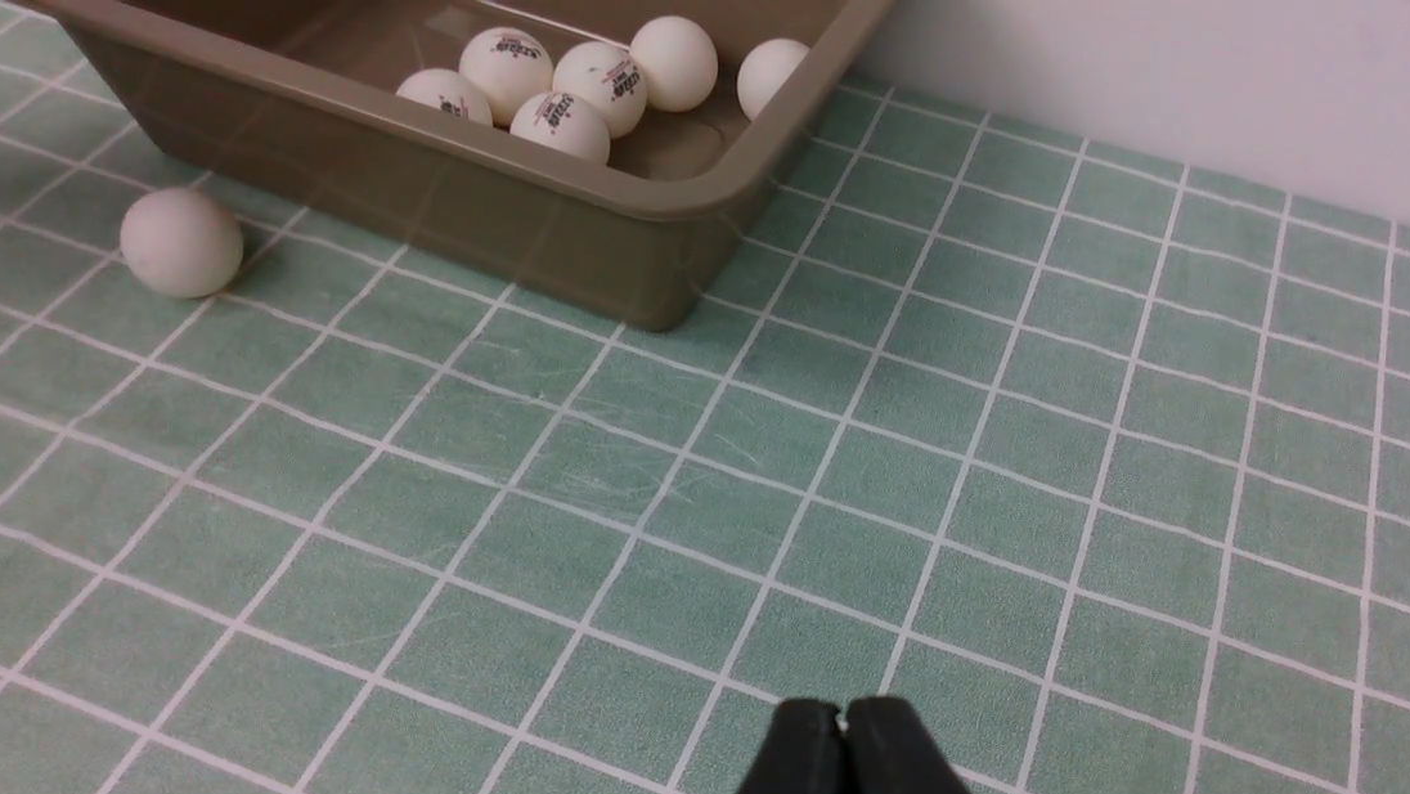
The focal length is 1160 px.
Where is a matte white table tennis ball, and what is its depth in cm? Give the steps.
Position in the image: (182, 233)
Edge pixels: (181, 188), (181, 297)
Apparent size = 297 - 188 = 109 px
Actual size ≈ 4.0 cm
Depth = focal length * actual size / apparent size = 1160 * 4.0 / 109 = 42.6 cm
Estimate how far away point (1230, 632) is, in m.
0.39
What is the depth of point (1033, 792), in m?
0.35
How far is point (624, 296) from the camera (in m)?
0.44
